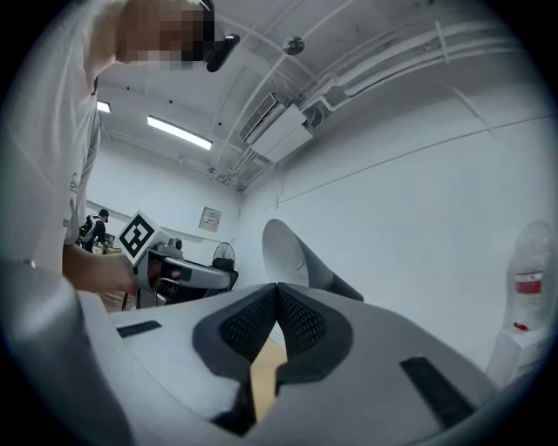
Q: What's nearer the camera in this picture, the surface at (200, 210) or the surface at (303, 138)?
A: surface at (303, 138)
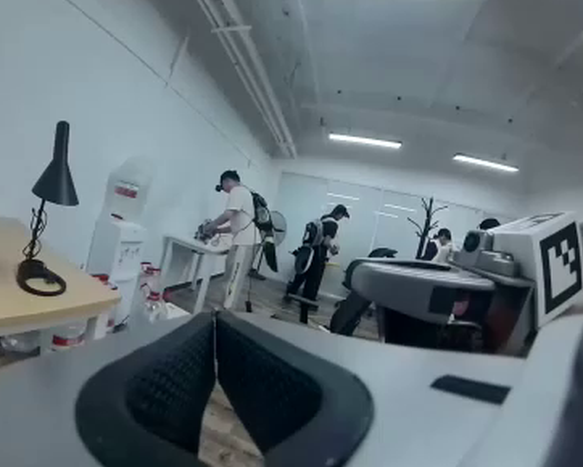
Q: What's nearer the camera in this picture, the surface at (55, 274) or the surface at (380, 192)?
A: surface at (55, 274)
